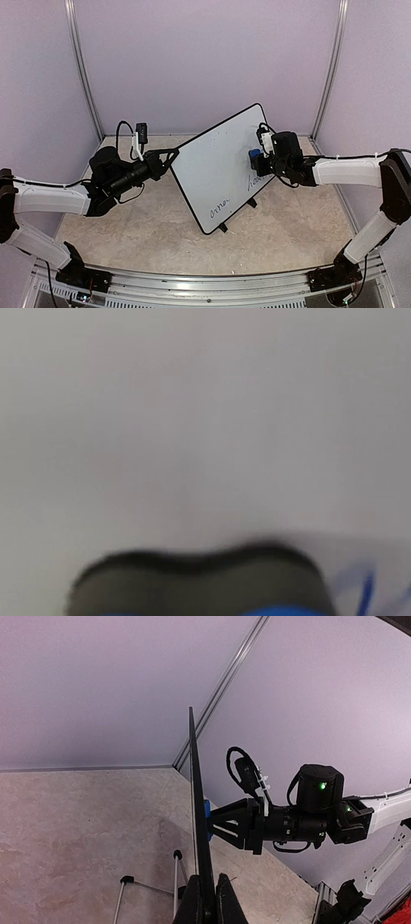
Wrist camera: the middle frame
Hey, which is nearer the camera, point (x=410, y=588) or point (x=22, y=343)? Tell me briefly. Looks like point (x=22, y=343).
Depth reading at point (x=237, y=572)? Answer in a sentence. The depth is 8.8 cm.
Depth to point (x=1, y=572), please. Answer in a sentence. It's about 8.7 cm away.
From this vantage point, how far off is point (x=182, y=554)? Tell me briefly. 9.2 cm, roughly.
What depth does the camera see point (x=186, y=412) at? Tell me briefly. Roughly 8.7 cm from the viewpoint.
